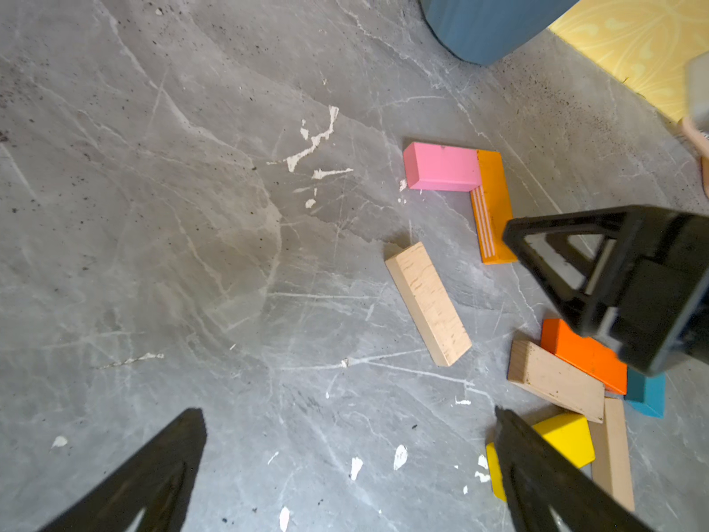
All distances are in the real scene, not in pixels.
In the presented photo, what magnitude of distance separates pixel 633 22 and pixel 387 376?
507mm

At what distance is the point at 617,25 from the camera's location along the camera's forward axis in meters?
0.374

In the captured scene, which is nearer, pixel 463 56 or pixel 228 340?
pixel 228 340

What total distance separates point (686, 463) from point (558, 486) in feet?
1.264

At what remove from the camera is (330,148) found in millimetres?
201

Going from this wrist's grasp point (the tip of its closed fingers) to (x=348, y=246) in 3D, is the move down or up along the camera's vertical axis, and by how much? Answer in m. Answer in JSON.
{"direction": "up", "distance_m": 0.060}

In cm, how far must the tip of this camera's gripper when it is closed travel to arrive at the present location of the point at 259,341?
8.2

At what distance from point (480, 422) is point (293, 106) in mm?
240

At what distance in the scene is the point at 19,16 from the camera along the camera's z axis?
0.455 feet

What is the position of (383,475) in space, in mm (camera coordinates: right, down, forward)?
(16, 115, 179)

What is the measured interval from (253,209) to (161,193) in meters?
0.047

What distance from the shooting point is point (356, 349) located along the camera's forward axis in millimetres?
185

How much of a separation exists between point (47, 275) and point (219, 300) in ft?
0.240

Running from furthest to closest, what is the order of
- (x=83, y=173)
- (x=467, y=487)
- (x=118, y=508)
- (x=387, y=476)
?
(x=467, y=487) > (x=387, y=476) > (x=83, y=173) > (x=118, y=508)

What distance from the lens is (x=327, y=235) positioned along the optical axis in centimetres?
18.9

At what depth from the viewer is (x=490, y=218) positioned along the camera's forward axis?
0.234 m

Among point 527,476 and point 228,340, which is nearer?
point 527,476

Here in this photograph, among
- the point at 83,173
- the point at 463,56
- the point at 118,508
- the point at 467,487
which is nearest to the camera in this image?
the point at 118,508

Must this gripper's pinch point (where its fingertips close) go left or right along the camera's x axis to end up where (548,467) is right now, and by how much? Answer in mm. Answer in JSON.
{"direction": "right", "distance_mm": 49}

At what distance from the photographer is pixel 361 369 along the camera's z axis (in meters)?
0.184

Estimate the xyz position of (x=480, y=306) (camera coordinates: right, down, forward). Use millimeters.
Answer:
(95, 28, 232)

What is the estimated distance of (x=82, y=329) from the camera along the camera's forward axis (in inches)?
5.17

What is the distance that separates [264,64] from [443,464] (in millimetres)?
270

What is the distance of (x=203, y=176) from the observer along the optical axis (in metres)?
0.164

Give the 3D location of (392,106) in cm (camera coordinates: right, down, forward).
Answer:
(2.9, -11.7, 23.0)

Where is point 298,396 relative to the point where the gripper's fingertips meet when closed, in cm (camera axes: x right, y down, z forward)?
(-2.8, 2.0, 6.9)

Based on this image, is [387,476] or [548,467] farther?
[387,476]
